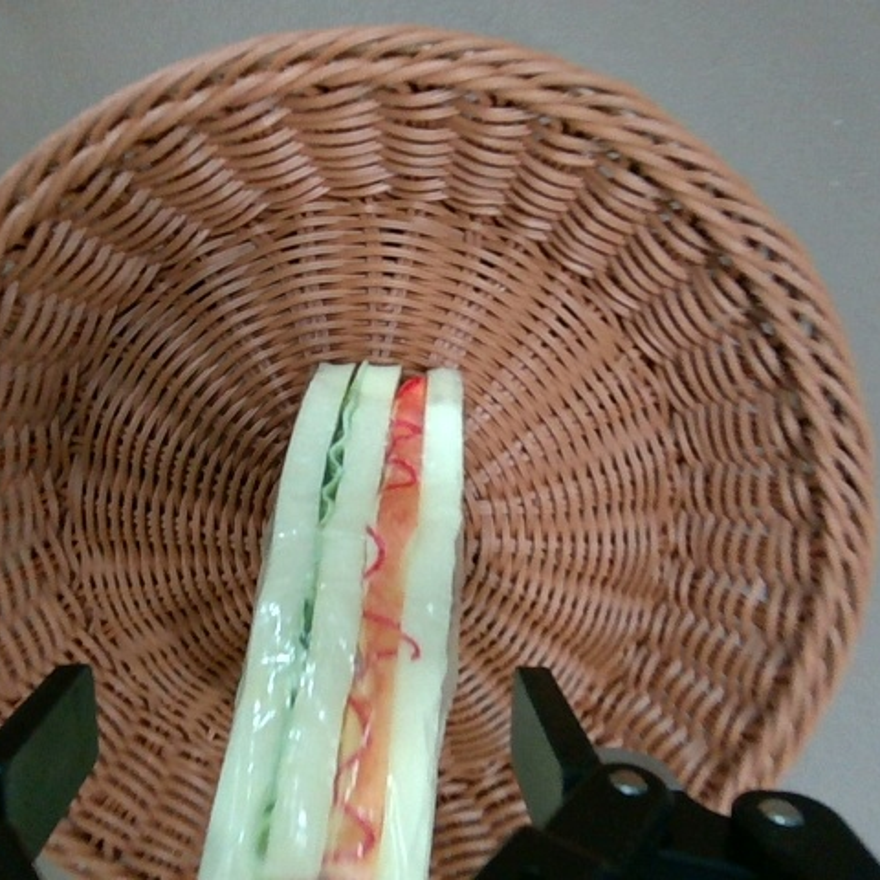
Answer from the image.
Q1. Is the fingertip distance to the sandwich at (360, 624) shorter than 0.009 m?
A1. Nope.

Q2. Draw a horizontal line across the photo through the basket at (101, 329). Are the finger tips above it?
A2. Nope.

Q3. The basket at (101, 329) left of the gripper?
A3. Yep.

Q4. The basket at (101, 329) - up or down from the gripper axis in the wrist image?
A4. Up.

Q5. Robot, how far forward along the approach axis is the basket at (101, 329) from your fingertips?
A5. Around 0.088 m.

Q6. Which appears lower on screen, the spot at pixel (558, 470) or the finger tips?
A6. The finger tips.

